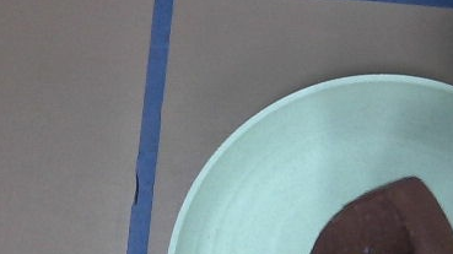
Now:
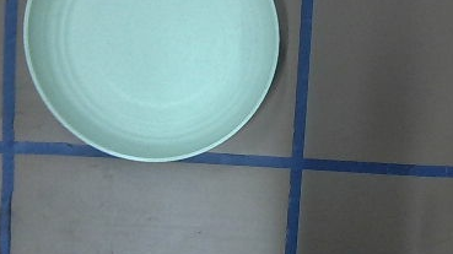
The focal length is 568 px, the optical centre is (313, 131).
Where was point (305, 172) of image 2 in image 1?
out of view
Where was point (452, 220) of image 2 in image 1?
out of view
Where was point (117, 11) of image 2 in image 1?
[310, 230]
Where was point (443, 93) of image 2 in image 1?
out of view
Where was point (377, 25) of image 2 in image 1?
out of view
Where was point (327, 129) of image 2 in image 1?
out of view
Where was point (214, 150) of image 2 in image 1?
out of view
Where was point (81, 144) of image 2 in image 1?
out of view
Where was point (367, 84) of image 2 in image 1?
out of view
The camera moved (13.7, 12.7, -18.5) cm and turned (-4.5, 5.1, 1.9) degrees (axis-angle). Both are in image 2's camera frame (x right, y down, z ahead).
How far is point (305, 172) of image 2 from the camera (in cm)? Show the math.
Same point in image 1: out of view, so can't triangulate
Depth by eye ≈ 49.1 cm
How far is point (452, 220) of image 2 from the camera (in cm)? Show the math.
Same point in image 1: out of view, so can't triangulate
Depth by eye ≈ 50.1 cm
